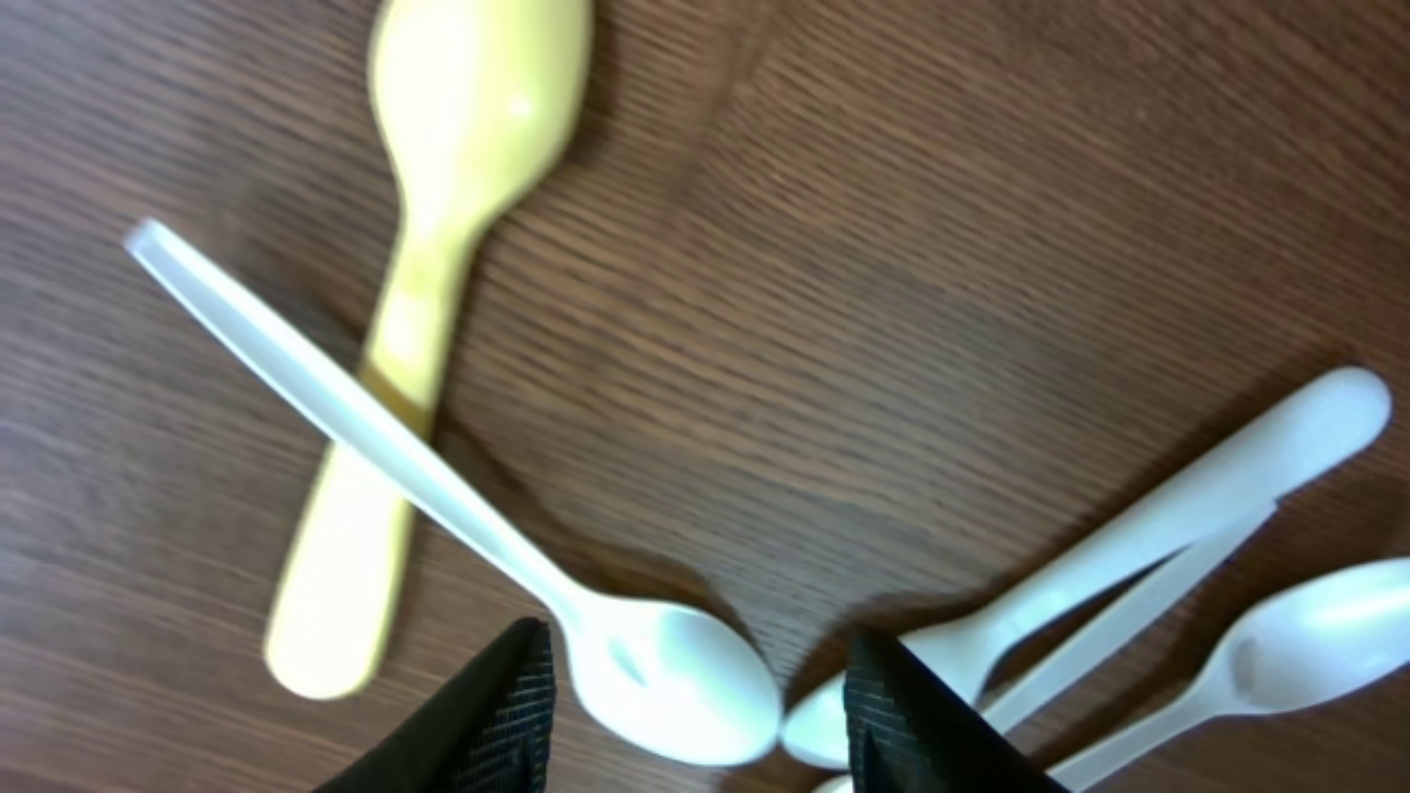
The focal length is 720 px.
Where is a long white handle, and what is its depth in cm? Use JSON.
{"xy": [300, 373], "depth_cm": 12.4}
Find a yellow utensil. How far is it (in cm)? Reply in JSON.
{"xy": [476, 67], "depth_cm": 11.6}
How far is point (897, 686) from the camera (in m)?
0.073
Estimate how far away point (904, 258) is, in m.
0.146
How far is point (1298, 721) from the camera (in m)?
0.193
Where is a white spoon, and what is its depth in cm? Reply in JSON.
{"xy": [673, 681], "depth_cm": 15.4}
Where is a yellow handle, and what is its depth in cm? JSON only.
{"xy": [335, 598], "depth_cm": 14.3}
